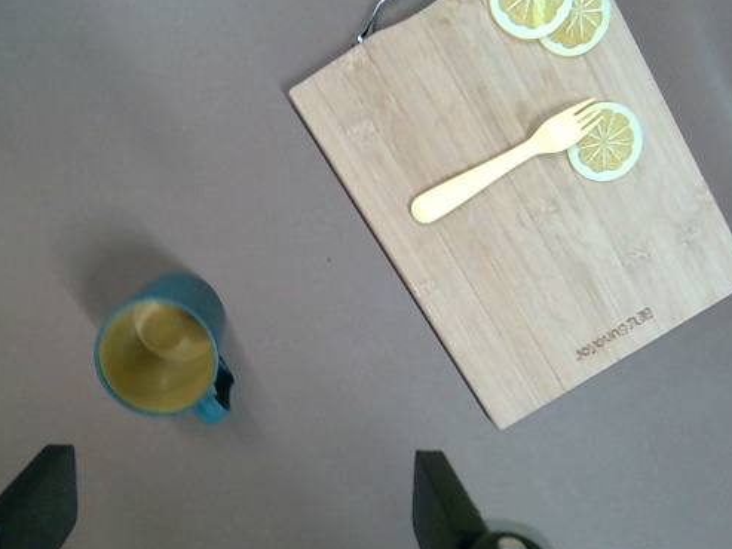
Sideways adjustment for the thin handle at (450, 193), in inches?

Approximately 5.4 in to the right.

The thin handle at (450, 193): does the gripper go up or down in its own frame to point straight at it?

Shift up.

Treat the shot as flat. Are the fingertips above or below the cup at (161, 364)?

In the shot, the fingertips are below the cup at (161, 364).

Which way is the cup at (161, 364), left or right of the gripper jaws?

Looks like left.

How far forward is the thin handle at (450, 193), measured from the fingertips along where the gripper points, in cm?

Close to 28.2 cm.

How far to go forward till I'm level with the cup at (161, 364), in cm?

29.5 cm forward.

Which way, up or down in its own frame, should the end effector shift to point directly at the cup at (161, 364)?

It's down.

